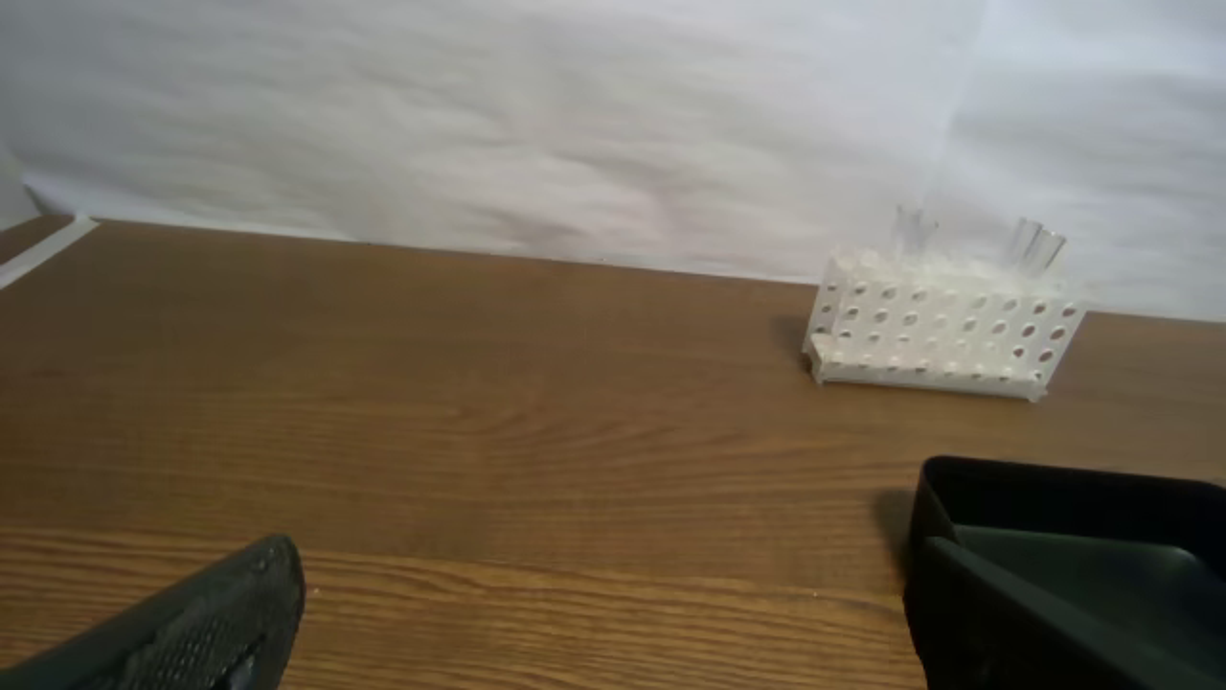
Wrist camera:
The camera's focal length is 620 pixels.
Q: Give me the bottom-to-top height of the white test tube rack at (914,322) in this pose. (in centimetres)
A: 9.0 cm.
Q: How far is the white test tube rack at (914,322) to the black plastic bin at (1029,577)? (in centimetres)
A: 19.0 cm.
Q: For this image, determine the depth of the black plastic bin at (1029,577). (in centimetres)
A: 32.2 cm.
